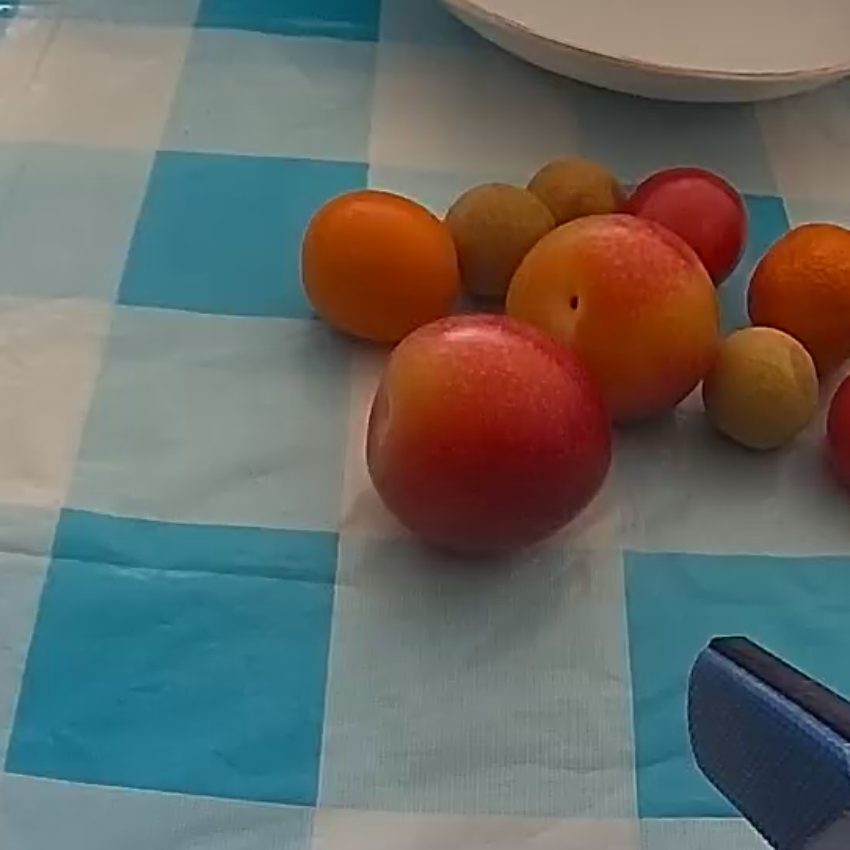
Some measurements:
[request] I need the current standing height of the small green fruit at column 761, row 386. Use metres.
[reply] It's 0.02 meters tall.
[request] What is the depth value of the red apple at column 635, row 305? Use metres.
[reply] I'd estimate 0.23 meters.
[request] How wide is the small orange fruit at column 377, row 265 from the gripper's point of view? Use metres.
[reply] Around 0.03 meters, I'd say.
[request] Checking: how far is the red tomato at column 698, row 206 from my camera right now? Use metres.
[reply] 0.26 meters.
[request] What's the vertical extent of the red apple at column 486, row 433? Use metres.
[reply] Its top is 0.04 meters up.
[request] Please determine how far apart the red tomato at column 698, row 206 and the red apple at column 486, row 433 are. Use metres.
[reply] It comes to 0.10 meters.
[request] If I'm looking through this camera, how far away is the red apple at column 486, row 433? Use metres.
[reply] I'd estimate 0.21 meters.
